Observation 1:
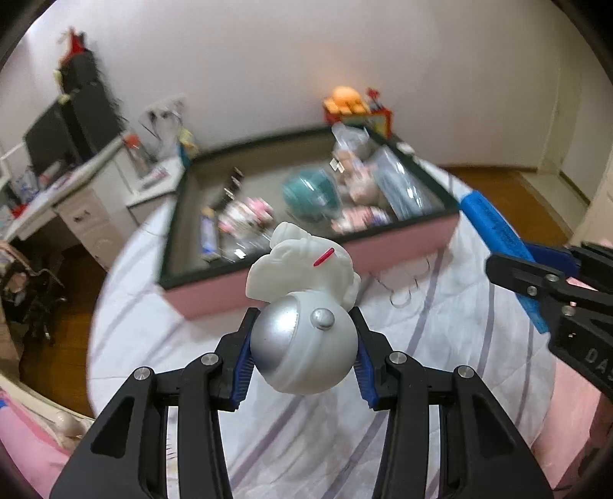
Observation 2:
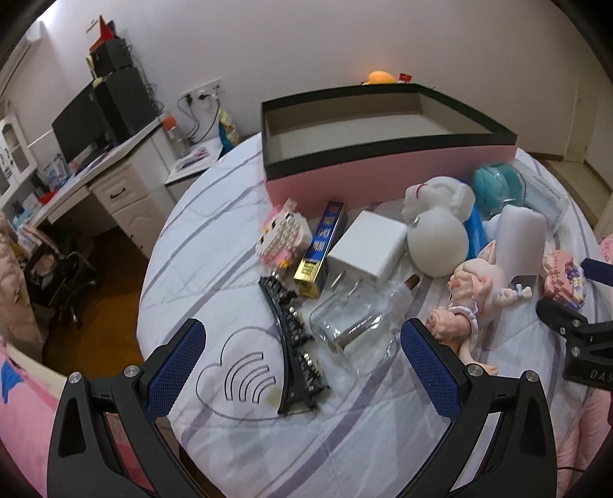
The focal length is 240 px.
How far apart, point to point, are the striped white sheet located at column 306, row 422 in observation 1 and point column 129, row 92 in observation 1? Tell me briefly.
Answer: Straight line: 59.4 inches.
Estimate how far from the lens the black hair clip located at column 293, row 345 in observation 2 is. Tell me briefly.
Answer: Roughly 4.9 inches.
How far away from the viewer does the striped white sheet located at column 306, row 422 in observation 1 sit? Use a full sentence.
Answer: The camera is 5.3 inches from the striped white sheet located at column 306, row 422 in observation 1.
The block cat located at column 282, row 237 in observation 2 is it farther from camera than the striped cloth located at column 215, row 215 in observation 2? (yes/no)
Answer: No
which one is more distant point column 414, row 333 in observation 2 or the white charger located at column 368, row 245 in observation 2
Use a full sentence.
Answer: It's the white charger located at column 368, row 245 in observation 2.
